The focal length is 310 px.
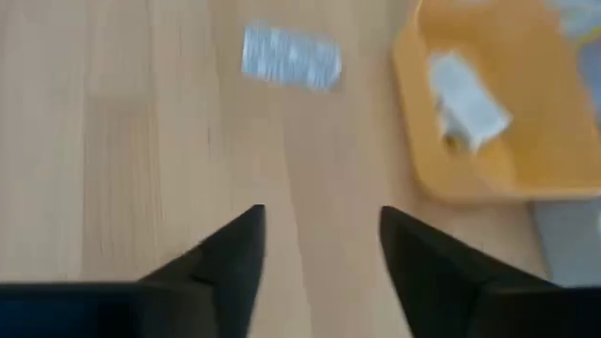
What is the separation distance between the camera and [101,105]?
0.727 ft

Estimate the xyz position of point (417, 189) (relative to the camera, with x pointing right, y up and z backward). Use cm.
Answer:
(10.6, -1.8, -28.5)

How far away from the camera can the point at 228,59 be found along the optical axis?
0.868 feet

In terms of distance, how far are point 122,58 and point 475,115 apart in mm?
323

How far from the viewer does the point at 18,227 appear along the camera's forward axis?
186mm

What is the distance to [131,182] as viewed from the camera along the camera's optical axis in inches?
8.39

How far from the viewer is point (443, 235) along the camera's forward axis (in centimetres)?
8.2

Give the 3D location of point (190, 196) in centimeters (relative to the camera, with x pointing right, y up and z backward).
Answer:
(-7.9, -2.0, -22.2)

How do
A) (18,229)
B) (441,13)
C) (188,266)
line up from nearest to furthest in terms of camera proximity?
(188,266), (18,229), (441,13)

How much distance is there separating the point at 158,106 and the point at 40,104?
7.4 cm

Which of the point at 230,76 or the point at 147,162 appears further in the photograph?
the point at 230,76

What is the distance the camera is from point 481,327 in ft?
0.20

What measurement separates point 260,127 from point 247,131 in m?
0.01

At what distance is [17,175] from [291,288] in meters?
0.19

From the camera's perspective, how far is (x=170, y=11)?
261 mm

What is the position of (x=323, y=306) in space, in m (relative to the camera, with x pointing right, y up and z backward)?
(0.016, -0.100, -0.228)

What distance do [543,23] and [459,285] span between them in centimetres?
34.3

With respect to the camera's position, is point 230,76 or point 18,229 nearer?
point 18,229

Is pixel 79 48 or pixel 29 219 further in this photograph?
pixel 79 48

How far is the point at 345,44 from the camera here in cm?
31.0

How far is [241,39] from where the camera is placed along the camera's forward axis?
27.4cm

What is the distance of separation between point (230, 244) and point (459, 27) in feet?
1.16

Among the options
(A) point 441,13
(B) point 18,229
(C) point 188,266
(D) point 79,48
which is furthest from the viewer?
(A) point 441,13
